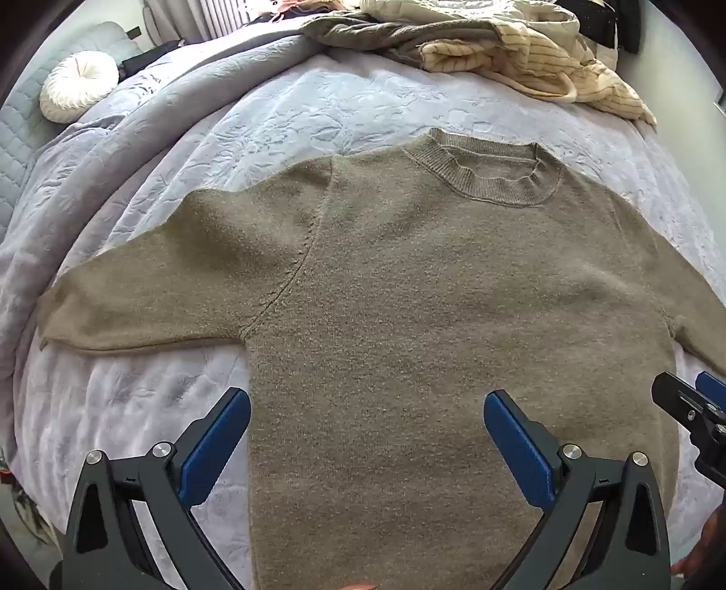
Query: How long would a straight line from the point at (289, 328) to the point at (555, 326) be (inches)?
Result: 8.4 inches.
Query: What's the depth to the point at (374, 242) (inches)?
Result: 8.9 inches.
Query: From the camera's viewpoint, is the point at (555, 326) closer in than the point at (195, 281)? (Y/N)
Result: Y.
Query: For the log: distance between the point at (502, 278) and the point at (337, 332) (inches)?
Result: 5.5 inches.
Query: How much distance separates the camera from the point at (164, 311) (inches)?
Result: 8.4 inches.
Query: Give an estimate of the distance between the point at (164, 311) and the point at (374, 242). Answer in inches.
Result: 7.9 inches.
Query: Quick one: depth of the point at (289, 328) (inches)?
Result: 8.1 inches.
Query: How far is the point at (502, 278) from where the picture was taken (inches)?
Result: 8.3 inches.
